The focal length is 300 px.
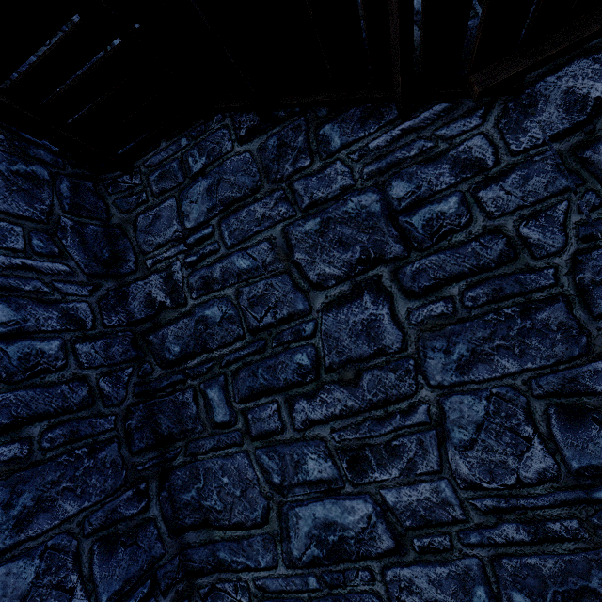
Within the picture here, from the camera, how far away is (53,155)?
3.76m

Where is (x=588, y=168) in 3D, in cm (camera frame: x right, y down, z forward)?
(229, -105, 240)

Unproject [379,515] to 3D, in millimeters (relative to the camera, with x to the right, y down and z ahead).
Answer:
(725, 1985, 2779)

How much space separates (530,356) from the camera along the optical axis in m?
2.46

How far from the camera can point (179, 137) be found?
3.82 metres

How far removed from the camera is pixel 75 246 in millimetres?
3596

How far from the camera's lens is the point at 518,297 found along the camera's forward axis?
2.51 m

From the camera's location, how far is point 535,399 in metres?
2.43

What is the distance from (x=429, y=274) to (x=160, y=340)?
3.17m

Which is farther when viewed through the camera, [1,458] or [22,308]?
[22,308]

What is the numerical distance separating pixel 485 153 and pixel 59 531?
4.89m

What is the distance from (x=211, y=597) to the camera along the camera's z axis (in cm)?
326

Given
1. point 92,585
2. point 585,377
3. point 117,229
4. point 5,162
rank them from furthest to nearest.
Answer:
point 117,229
point 5,162
point 92,585
point 585,377

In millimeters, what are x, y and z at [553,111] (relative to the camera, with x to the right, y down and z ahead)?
(2099, -1575, 2502)

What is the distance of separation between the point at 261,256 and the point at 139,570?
338 cm

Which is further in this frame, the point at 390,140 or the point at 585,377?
the point at 390,140

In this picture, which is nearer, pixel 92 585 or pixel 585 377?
pixel 585 377

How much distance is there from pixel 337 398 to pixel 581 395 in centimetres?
194

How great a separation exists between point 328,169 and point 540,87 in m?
1.88

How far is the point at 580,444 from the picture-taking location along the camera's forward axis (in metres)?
2.32

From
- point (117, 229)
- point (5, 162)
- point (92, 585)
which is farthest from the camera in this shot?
point (117, 229)

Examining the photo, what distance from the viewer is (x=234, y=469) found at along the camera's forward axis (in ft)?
10.8

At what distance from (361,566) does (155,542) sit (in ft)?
7.02
